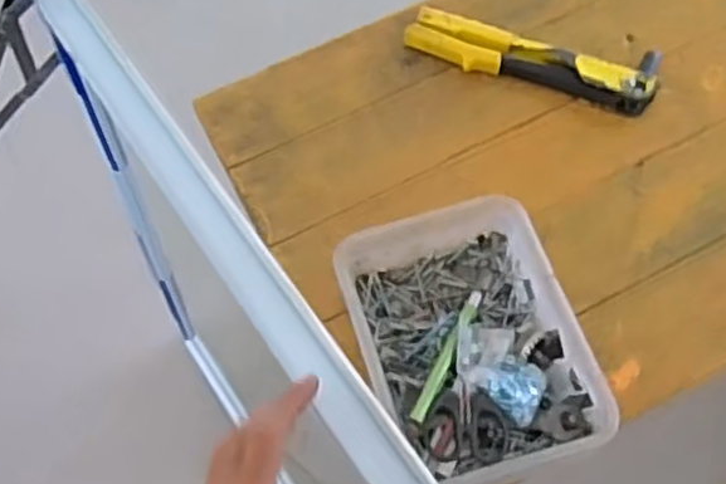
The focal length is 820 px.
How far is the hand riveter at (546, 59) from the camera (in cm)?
82.5
